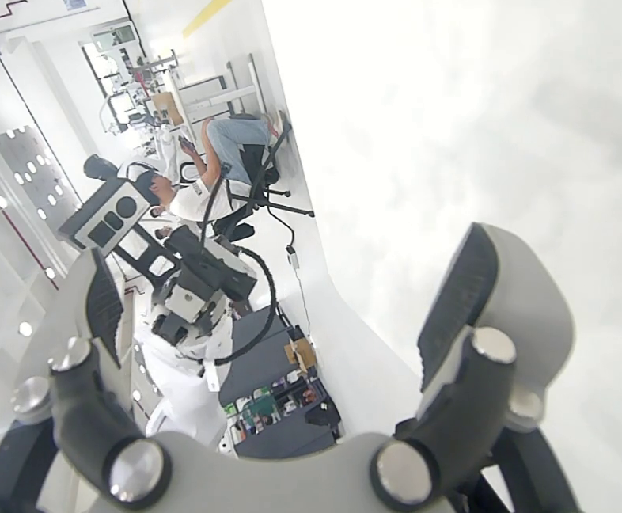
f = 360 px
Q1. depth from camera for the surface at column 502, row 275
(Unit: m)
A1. approx. 0.087 m

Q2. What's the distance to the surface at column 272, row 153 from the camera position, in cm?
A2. approx. 234.9 cm

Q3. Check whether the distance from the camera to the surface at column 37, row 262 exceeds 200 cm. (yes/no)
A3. yes

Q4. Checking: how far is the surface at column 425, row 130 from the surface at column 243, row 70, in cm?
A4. approx. 277.1 cm

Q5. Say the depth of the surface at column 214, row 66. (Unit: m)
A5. approx. 3.271 m

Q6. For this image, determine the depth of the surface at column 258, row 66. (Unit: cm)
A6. approx. 230.3 cm

